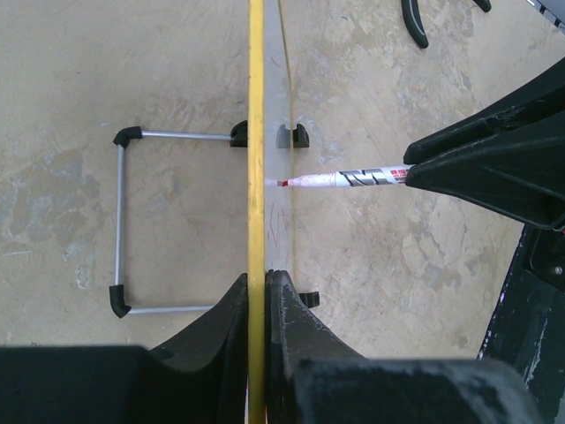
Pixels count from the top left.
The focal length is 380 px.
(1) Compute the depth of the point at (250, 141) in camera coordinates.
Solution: 0.132 m
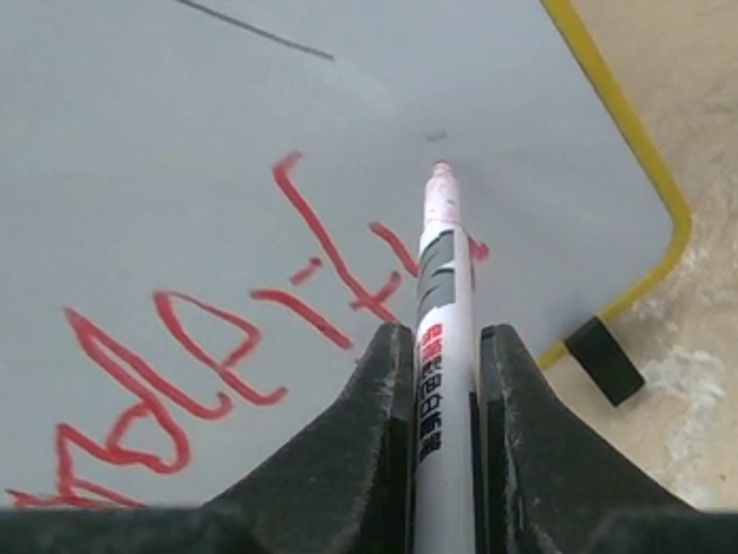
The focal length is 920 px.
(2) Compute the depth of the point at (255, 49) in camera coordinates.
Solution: 0.198 m
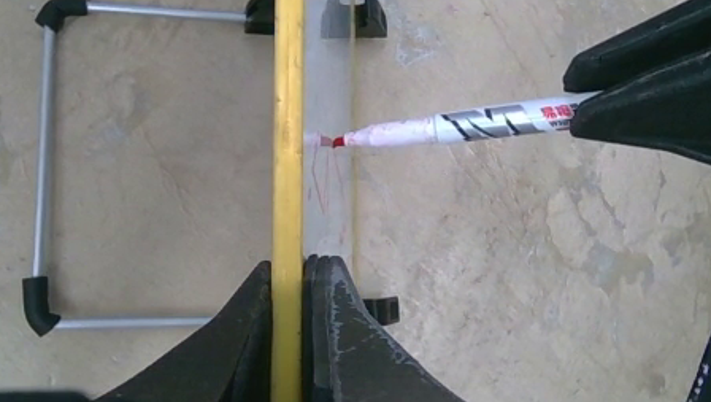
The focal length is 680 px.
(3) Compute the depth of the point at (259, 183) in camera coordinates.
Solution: 0.343 m
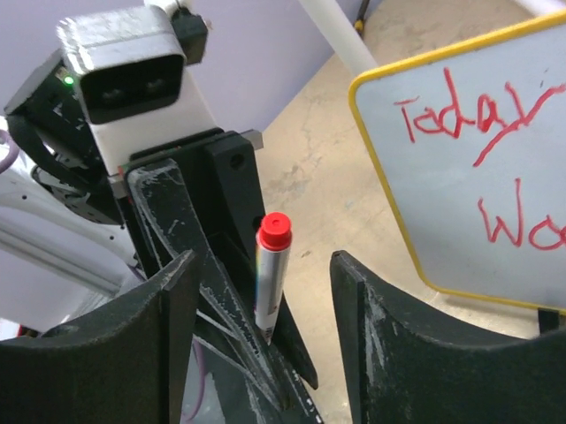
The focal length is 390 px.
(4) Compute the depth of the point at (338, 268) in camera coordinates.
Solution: 0.143 m
